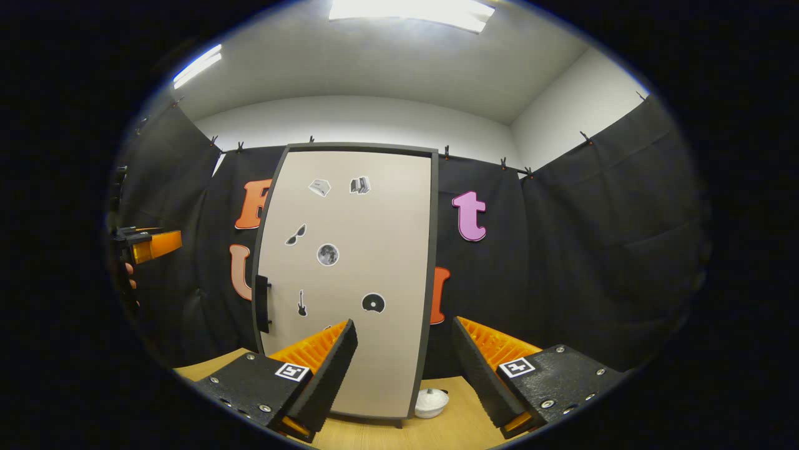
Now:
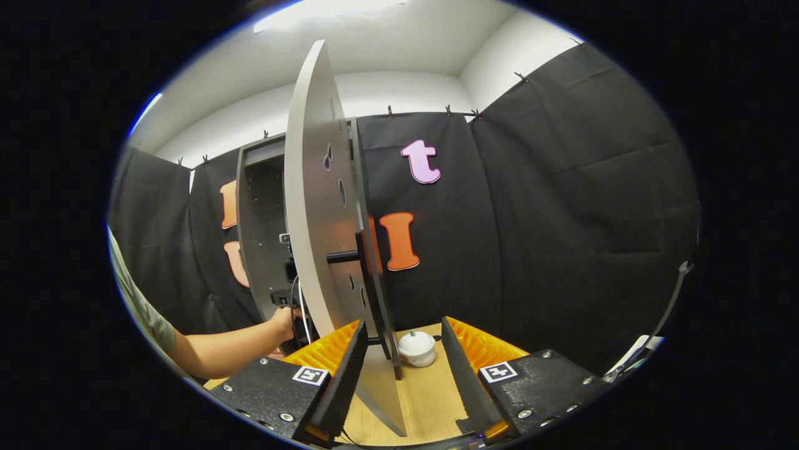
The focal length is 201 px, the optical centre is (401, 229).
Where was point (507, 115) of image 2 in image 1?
[564, 179]
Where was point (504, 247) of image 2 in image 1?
[529, 316]
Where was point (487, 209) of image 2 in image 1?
[522, 276]
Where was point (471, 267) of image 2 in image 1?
hidden
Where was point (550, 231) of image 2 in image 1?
[578, 306]
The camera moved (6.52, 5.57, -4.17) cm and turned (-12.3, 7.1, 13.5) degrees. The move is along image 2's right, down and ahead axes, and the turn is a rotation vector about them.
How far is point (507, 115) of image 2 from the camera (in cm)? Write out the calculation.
Same point in image 1: (564, 179)
Lens distortion: too large to triangulate
Depth by eye ≈ 79.7 cm
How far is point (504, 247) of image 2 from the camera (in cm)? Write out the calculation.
Same point in image 1: (529, 316)
Lens distortion: too large to triangulate
Depth by eye ≈ 98.1 cm
